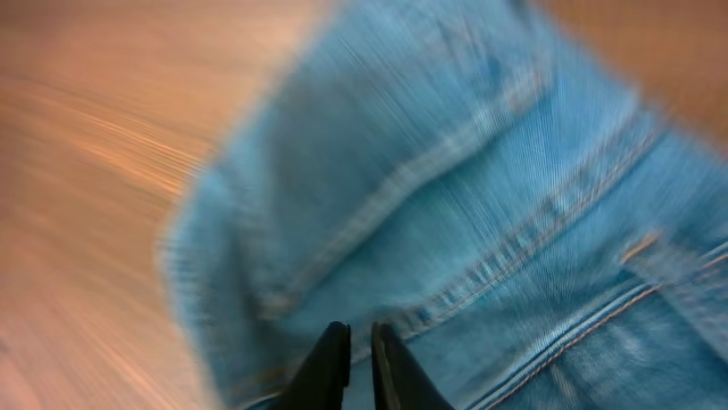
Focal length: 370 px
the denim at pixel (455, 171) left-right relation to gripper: Right
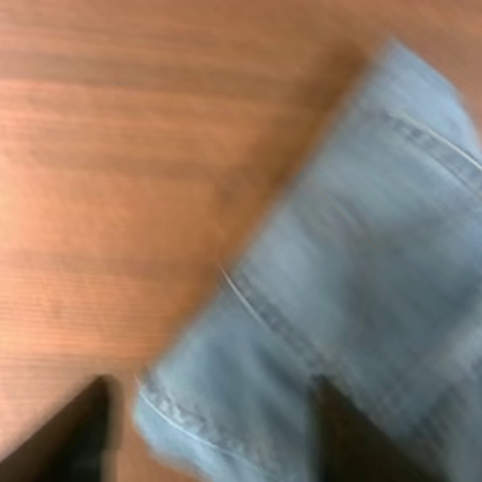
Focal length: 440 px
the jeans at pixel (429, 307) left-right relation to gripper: Right
